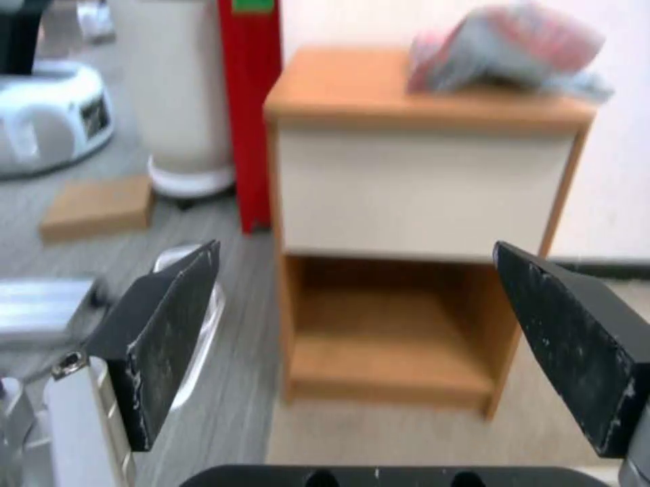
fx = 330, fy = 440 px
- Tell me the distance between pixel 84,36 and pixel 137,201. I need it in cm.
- Just about 355.3 centimetres.
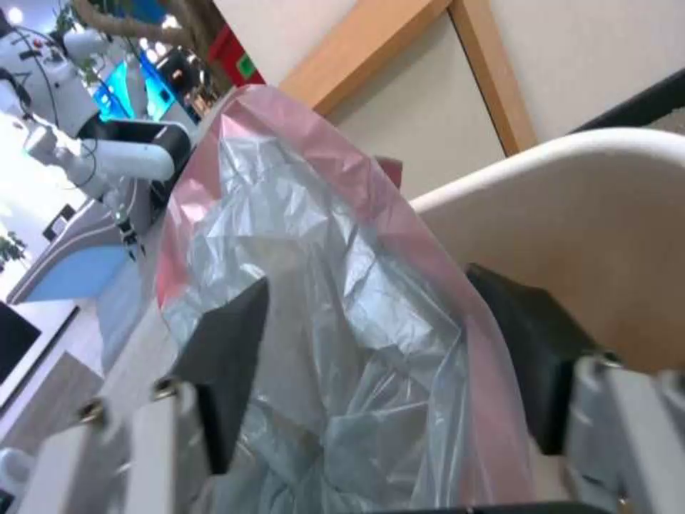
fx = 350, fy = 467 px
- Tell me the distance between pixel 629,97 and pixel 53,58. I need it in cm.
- Just about 217.1 centimetres.
